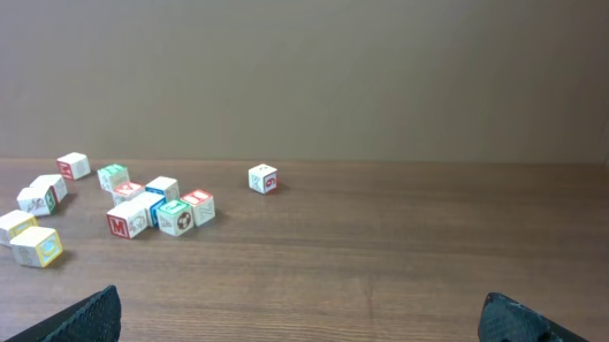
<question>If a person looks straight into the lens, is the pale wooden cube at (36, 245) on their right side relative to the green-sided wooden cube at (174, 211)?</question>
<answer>Yes.</answer>
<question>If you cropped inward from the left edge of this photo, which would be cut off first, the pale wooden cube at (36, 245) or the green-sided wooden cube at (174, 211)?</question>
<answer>The pale wooden cube.</answer>
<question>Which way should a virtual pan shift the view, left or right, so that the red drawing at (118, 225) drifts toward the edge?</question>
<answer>Right.</answer>
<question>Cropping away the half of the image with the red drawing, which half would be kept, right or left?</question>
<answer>Right.</answer>
